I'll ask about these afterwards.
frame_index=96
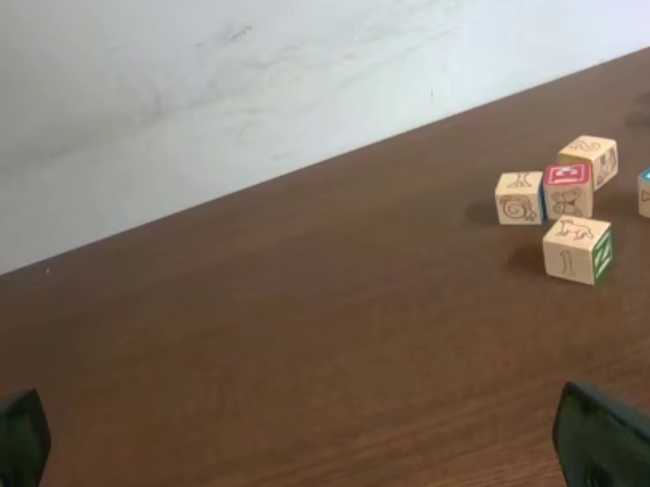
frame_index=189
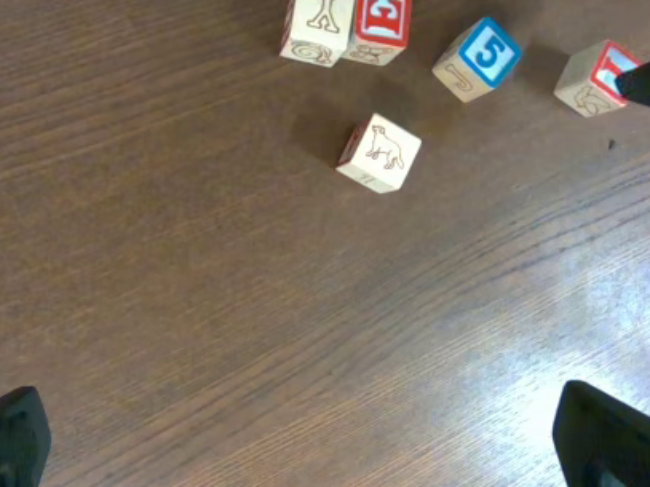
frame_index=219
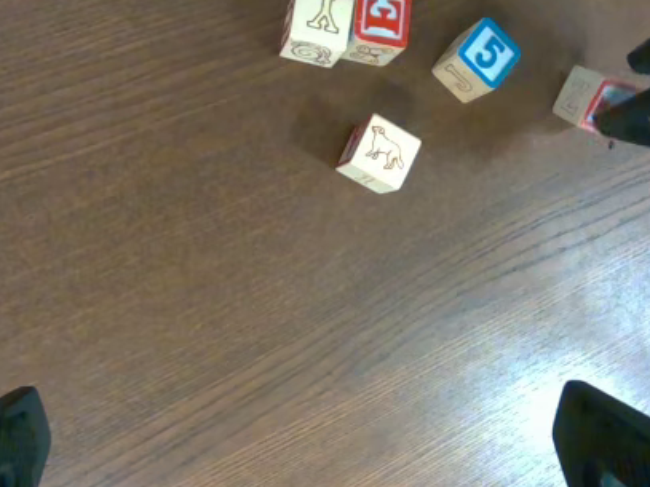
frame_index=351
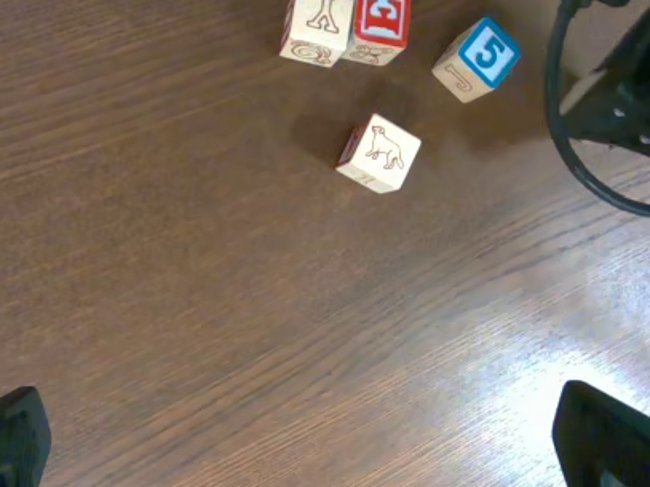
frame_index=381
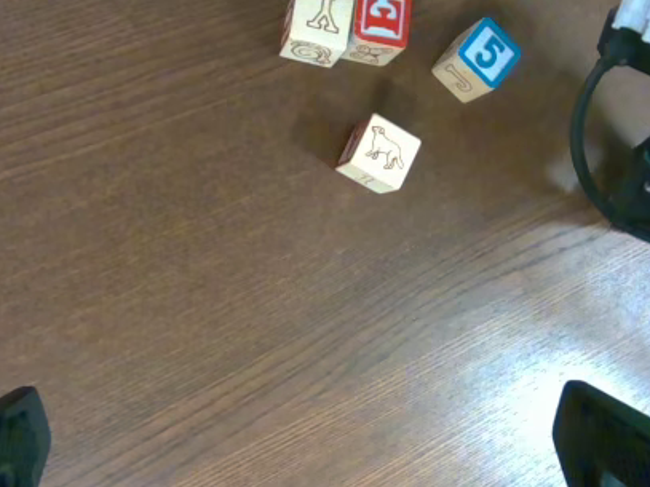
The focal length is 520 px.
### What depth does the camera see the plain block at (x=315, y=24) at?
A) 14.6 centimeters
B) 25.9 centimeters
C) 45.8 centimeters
B

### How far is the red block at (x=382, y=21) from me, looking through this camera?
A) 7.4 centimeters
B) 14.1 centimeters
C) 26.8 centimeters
C

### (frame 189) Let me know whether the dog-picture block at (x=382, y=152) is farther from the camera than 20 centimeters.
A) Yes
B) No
A

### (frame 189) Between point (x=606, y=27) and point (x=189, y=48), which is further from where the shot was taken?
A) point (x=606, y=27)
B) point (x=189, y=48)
A

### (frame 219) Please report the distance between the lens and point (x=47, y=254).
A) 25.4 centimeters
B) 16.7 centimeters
A

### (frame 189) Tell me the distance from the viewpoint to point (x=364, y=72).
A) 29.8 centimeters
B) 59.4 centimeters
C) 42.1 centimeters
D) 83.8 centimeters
A

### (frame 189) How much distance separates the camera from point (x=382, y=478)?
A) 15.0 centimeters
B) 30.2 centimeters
B

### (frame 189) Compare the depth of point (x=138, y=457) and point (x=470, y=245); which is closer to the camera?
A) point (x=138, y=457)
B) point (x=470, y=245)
A

